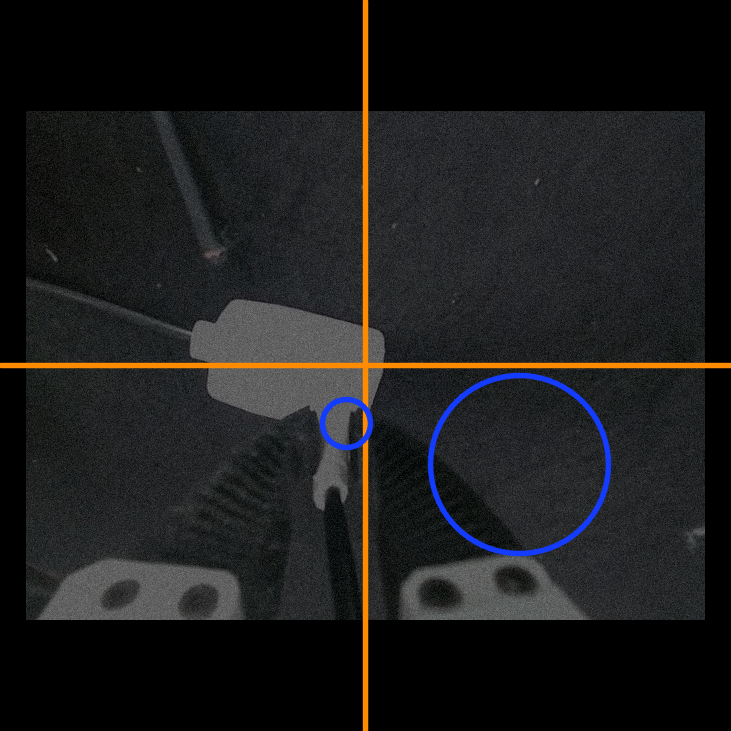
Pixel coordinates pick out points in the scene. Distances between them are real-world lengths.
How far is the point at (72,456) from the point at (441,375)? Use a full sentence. The actual distance between the point at (72,456) and the point at (441,375) is close to 14.0 cm.
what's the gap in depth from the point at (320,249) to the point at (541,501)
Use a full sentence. The depth gap between the point at (320,249) and the farther point at (541,501) is 4.6 cm.
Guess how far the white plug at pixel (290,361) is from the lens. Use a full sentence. The distance between the lens and the white plug at pixel (290,361) is 14.7 cm.
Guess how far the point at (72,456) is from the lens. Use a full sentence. In this image, the depth of the point at (72,456) is roughly 18.2 cm.
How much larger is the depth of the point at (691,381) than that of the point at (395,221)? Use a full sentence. The offset in depth of the point at (691,381) relative to the point at (395,221) is 2.1 cm.
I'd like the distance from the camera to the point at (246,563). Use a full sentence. The camera is separated from the point at (246,563) by 8.2 cm.
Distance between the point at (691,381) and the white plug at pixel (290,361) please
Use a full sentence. As the crow flies, the point at (691,381) to the white plug at pixel (290,361) is 12.6 cm.
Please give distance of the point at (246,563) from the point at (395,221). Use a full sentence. A string stretched from the point at (246,563) to the point at (395,221) would measure 9.2 cm.
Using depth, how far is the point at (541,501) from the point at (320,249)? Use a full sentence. In the real scene, the point at (541,501) and the point at (320,249) are separated by 12.5 cm, point to point.
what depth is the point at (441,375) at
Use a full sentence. The estimated depth of the point at (441,375) from the camera is 15.5 cm.
